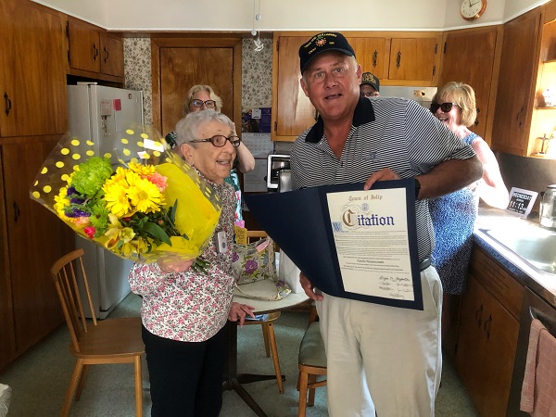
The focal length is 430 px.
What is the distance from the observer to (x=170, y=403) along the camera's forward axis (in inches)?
54.9

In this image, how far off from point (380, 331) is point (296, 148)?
669mm

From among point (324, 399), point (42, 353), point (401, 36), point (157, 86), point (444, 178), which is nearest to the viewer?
point (444, 178)

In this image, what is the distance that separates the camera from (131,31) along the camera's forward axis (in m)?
3.62

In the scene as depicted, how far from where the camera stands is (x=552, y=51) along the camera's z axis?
2395 mm

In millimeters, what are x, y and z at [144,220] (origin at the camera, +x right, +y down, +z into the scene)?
(-302, 26, 975)

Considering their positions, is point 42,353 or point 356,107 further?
point 42,353

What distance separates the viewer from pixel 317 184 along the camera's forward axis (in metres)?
1.45

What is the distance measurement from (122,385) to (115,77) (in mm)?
2641

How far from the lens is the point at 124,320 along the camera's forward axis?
239 cm

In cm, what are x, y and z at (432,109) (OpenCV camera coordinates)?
(92, -59, 257)

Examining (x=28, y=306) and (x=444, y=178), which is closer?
(x=444, y=178)

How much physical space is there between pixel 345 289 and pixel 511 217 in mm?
1952

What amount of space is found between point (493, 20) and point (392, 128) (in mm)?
2293

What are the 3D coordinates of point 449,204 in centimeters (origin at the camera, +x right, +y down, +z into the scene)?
(94, -2, 236)

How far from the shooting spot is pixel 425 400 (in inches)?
52.2

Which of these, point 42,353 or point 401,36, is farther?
point 401,36

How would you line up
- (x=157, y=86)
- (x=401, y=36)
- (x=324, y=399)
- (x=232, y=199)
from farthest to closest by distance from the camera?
(x=157, y=86) > (x=401, y=36) > (x=324, y=399) > (x=232, y=199)

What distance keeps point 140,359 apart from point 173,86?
2710 mm

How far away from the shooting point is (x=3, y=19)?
2422mm

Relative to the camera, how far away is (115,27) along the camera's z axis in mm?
3584

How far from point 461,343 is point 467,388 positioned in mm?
244

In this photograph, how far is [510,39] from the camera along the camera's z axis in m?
2.83
